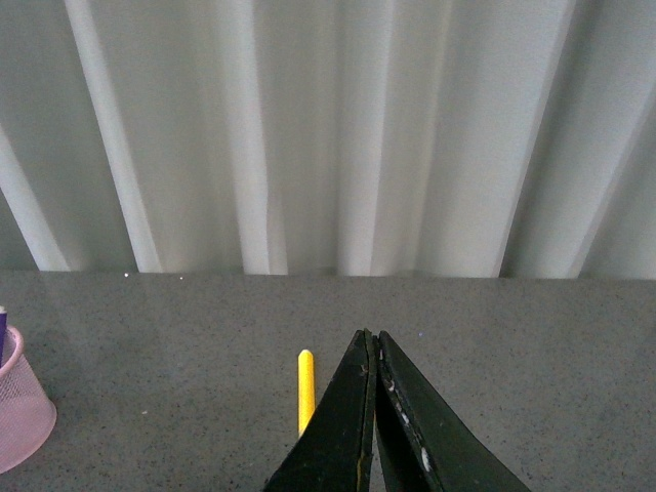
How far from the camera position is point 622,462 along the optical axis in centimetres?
34.8

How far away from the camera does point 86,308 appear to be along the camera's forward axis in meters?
0.519

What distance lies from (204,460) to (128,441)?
0.244 ft

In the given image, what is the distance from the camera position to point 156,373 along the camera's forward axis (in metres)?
0.427

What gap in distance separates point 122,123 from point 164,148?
0.183 feet

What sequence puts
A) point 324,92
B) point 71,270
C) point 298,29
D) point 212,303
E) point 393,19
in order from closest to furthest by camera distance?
point 393,19 < point 298,29 < point 324,92 < point 212,303 < point 71,270

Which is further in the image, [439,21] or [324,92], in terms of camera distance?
[324,92]

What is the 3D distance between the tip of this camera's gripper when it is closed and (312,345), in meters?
0.371

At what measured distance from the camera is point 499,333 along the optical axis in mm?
481

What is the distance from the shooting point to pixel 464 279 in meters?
0.580

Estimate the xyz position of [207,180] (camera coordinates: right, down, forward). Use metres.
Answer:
(-0.167, -0.097, 0.564)

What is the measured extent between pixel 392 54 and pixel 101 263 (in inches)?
20.31

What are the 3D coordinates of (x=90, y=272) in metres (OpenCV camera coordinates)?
(-0.343, 0.031, 0.585)

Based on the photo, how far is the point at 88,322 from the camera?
49.7 cm

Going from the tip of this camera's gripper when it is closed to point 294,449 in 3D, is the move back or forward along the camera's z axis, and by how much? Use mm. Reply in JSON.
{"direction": "back", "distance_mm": 37}

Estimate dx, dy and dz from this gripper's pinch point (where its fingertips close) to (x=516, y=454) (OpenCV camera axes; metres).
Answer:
(0.155, 0.155, 0.252)

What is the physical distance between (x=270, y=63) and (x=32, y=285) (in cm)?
44.3

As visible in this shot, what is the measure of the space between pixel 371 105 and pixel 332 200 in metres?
0.154

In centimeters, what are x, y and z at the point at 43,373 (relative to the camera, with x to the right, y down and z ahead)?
(-30.0, 12.9, 42.6)

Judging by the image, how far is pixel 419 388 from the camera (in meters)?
0.076

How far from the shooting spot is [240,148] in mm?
498

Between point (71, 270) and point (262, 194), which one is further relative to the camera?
point (71, 270)

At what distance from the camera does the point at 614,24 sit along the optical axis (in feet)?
1.401

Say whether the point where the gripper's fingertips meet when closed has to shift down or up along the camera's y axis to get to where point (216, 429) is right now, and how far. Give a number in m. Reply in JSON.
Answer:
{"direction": "down", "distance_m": 0.140}

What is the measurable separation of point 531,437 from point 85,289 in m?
0.560

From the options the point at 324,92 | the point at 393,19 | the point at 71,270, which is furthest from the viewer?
the point at 71,270

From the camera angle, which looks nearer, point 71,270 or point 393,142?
point 393,142
